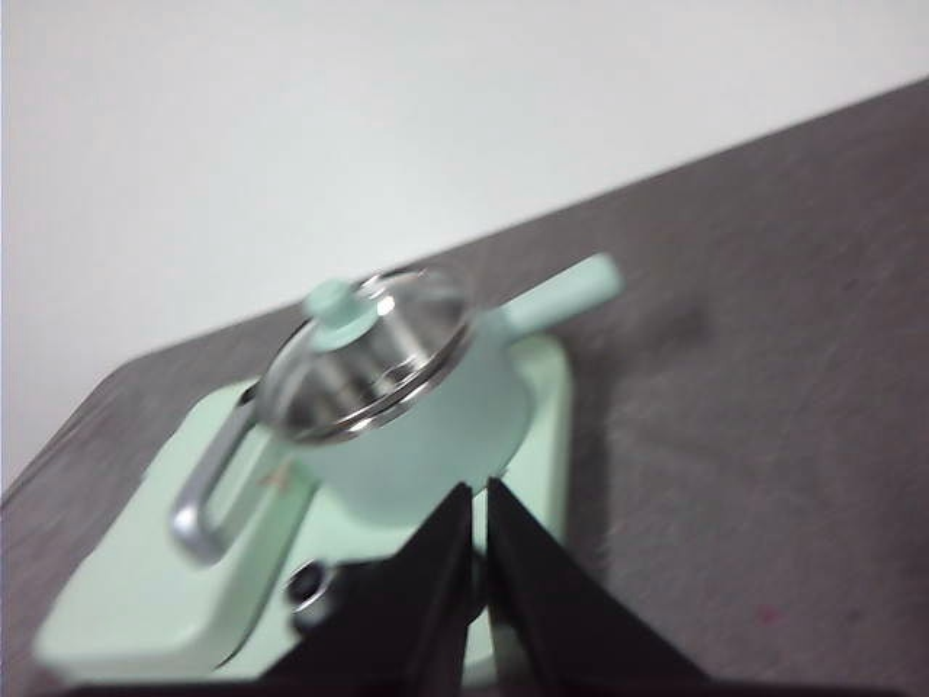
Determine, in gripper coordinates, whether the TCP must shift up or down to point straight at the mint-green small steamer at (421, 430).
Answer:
Down.
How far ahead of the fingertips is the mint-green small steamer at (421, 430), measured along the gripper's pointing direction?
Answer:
8.5 inches.
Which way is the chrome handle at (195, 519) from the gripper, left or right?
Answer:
Left.
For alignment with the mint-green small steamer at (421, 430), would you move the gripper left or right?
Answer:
Left.
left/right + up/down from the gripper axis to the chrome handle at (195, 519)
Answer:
Left 6.7 inches and down 6.6 inches.
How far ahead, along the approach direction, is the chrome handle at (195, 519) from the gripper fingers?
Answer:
9.0 inches.
